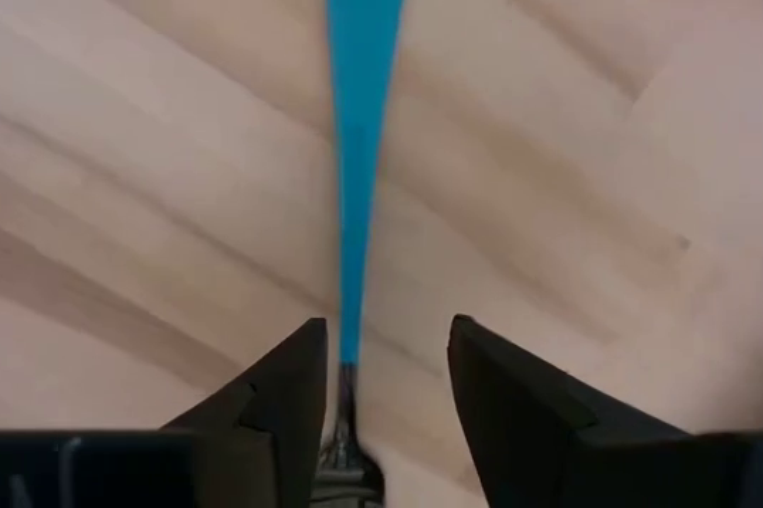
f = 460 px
How far across, left or right, is the blue fork located at x=360, y=153 from the jaws in millimetres? No need to be exact. Don't use digits.
eight millimetres to the left

Along the gripper's pointing direction, how far is the fingertip plane from the blue fork located at x=360, y=153 in millimetres? No need to be exact. Don't use digits.
twenty-two millimetres

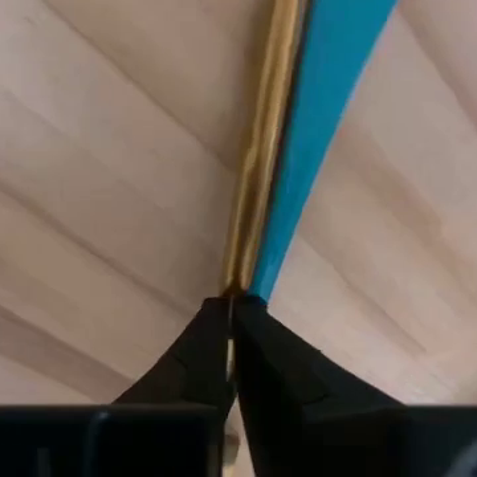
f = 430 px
How far across, left or right, is the blue handle located at x=293, y=211 from the jaws in millimetres? No need to be exact. Don't use digits.
fifteen millimetres to the right

Along the gripper's pointing direction, how far is the fingertip plane from the blue handle located at x=293, y=211 in millimetres? No need to be exact. Don't use digits.
eight millimetres

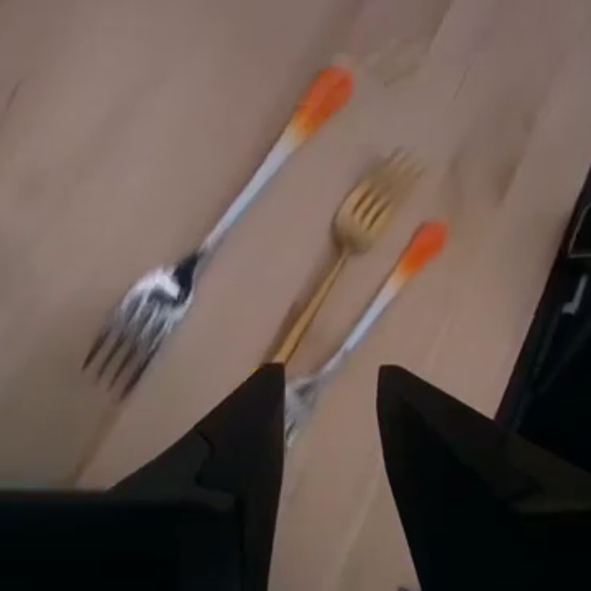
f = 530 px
How far across, left or right, is the gold fork located at x=339, y=255 from the jaws in millimetres? No need to be exact. Don't use digits.
sixteen millimetres to the right

Along the gripper's pointing direction, how far is the fingertip plane from the gold fork located at x=339, y=255 in millimetres? No need to be exact. Don't use digits.
one hundred seventy-six millimetres

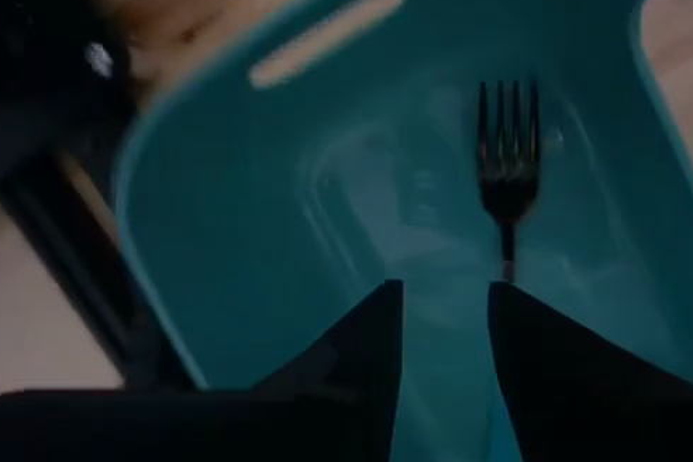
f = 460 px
How far across, left or right, is the dark fork from the jaws in millimetres? No need to be exact. Don't use digits.
twenty-six millimetres to the right

Along the gripper's pointing direction, how far is the fingertip plane from the dark fork in millimetres? No need to be exact. Don't use digits.
seventy-three millimetres

